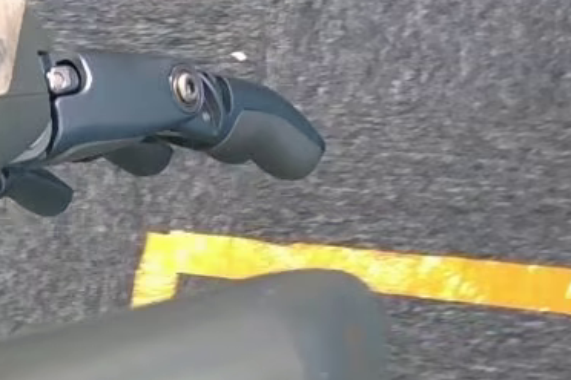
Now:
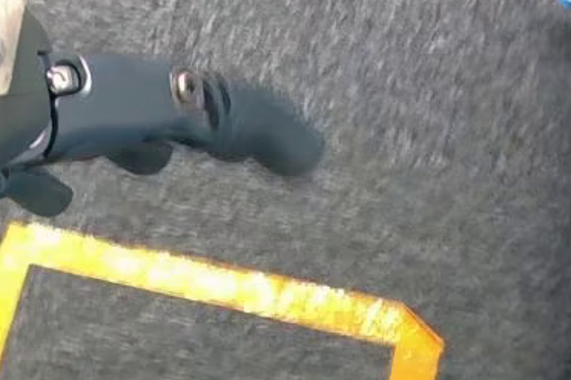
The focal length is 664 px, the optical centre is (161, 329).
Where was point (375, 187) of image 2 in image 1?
[558, 141]
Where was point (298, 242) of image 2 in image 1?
[477, 214]
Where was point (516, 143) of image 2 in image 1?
out of view
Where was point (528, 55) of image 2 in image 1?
out of view
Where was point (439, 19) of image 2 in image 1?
out of view
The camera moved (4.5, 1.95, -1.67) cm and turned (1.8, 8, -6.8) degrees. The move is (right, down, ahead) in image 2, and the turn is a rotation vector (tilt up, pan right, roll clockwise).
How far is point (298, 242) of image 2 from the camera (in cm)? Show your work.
Same point in image 1: (477, 214)
Lens distortion: small
Without the rotation = (477, 214) rotated by (-1.8, -8, 6.8) degrees = (378, 272)
Parallax in x = 378 − 298 = 80 px
Pixels from centre = 378 − 161 = 217 px
Depth = (focal length × move right − pixels from centre × move ahead) ÷ parallax = (664 × 4.5 − 217 × (-1.67)) ÷ 80 = (2988 − (-362.39)) ÷ 80 = 3350.39 ÷ 80 = 41.9 cm
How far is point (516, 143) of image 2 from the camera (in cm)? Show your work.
Same point in image 1: out of view, so can't triangulate
Depth ≈ 41.8 cm
